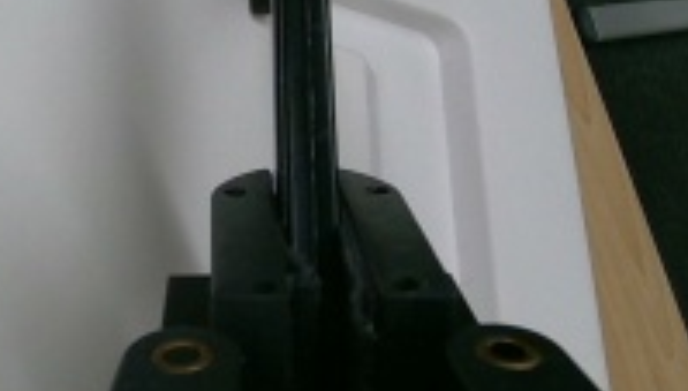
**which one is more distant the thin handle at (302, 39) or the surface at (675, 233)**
The surface at (675, 233), I'd say.

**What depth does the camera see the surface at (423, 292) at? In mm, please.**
Around 78 mm.

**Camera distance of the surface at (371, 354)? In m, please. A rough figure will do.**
0.08 m from the camera.

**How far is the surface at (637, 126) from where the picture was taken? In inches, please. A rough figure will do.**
Roughly 57 in from the viewpoint.

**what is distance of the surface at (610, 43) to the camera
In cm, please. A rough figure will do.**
I'd estimate 146 cm.

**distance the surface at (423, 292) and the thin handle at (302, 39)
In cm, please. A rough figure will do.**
~5 cm

